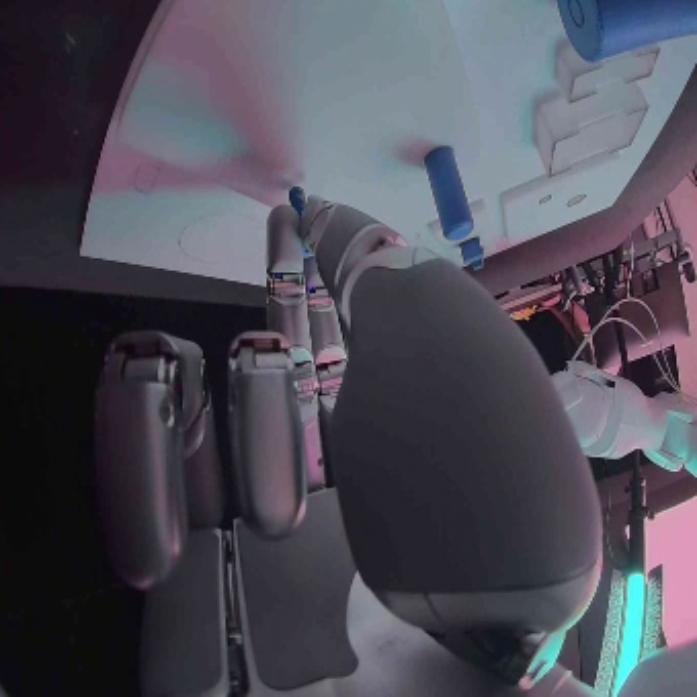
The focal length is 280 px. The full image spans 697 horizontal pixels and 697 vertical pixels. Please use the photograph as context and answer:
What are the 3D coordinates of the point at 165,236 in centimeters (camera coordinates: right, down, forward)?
(-12.5, -5.7, 15.8)

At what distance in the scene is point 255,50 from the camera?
7.0cm

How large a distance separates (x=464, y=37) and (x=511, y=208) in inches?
6.36

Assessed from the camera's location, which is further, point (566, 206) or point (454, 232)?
point (566, 206)

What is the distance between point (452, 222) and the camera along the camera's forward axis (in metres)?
0.116

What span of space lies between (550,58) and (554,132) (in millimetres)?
37

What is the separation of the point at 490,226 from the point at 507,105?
14.4cm

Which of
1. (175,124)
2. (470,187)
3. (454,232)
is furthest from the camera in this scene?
(470,187)

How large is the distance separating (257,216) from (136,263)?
0.106 m

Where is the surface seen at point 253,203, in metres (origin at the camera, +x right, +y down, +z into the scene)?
(-0.059, -0.069, 0.153)

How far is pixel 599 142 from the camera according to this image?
0.350ft

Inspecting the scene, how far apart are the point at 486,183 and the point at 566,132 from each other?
2.95 inches

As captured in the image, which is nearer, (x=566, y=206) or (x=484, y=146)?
(x=484, y=146)

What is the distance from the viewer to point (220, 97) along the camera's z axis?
0.082 meters

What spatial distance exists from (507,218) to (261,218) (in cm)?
21.5

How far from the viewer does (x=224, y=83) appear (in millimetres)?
77

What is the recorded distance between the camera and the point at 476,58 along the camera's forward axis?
3.26 inches

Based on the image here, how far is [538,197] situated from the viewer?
18.8 centimetres

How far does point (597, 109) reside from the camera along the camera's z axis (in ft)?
0.281

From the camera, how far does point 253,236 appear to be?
18.7cm

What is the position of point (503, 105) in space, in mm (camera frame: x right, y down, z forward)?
(79, -101, 107)

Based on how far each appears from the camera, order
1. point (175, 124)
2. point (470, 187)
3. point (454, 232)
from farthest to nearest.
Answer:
point (470, 187), point (454, 232), point (175, 124)

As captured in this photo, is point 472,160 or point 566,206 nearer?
point 472,160
